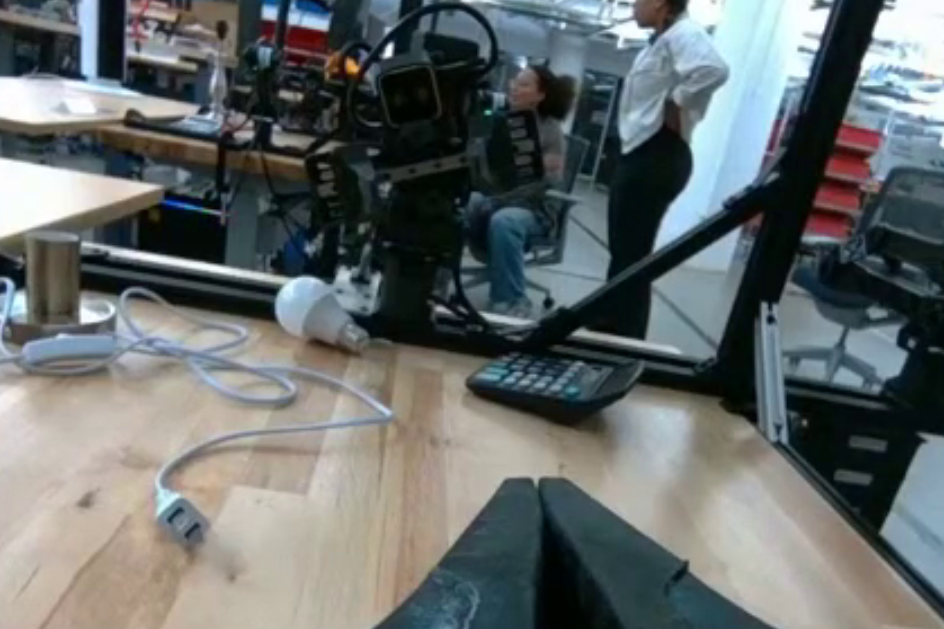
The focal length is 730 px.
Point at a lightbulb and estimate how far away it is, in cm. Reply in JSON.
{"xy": [309, 312], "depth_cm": 69.6}
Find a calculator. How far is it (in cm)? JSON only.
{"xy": [566, 391], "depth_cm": 64.9}
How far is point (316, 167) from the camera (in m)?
0.582
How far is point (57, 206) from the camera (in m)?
0.982
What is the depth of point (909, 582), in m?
0.502
